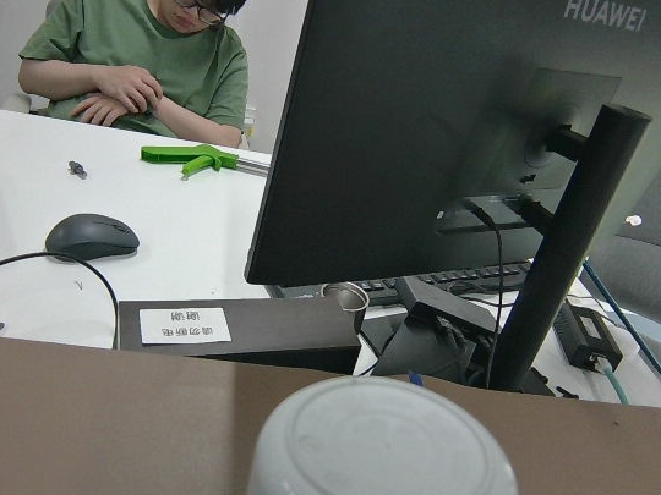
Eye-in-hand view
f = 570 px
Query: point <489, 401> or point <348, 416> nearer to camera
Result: Between point <489, 401> and point <348, 416>, the one closer to the camera is point <348, 416>.
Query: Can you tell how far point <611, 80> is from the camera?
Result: From the viewpoint of this photo, point <611, 80> is 52.6 centimetres away.
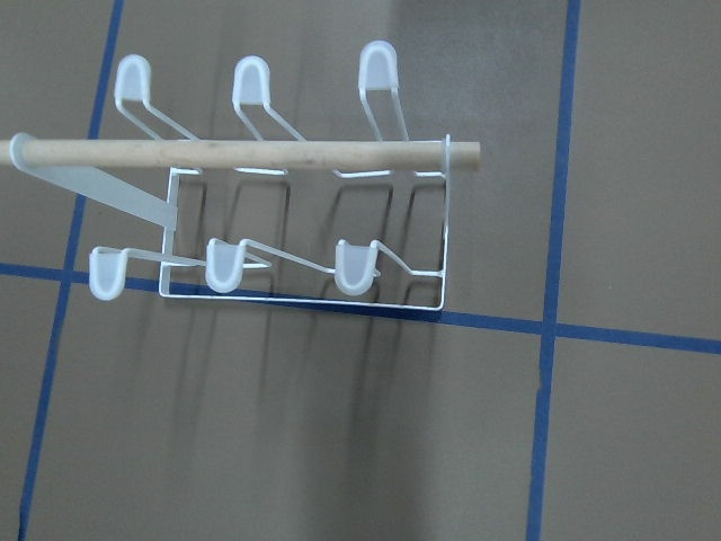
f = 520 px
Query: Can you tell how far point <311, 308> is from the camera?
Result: From the viewpoint of this photo, point <311, 308> is 41.4 centimetres away.
